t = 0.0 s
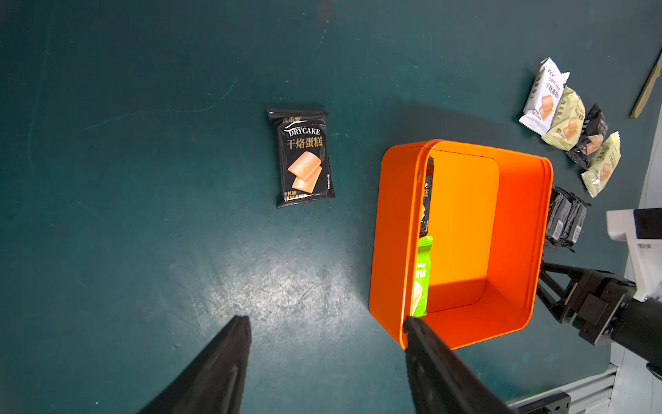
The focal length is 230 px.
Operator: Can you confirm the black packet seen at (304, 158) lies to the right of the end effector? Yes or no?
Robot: no
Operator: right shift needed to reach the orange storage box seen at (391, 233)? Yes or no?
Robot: yes
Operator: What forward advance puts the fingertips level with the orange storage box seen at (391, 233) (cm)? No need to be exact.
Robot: approx. 12 centimeters
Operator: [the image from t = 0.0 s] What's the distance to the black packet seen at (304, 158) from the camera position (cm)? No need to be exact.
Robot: approx. 19 centimeters
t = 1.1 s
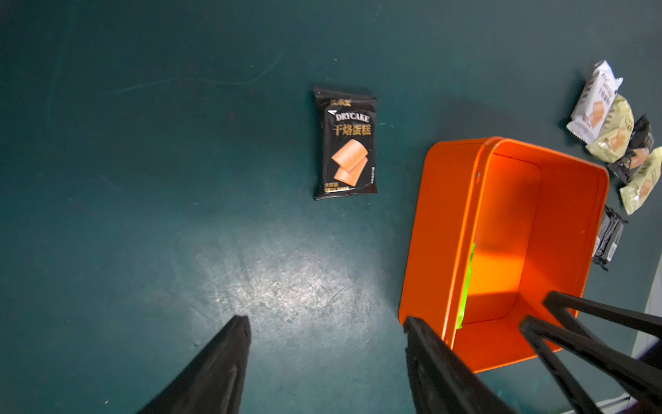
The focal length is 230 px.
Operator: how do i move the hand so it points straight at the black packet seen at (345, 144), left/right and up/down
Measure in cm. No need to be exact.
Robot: 1 centimeter right; 5 centimeters up
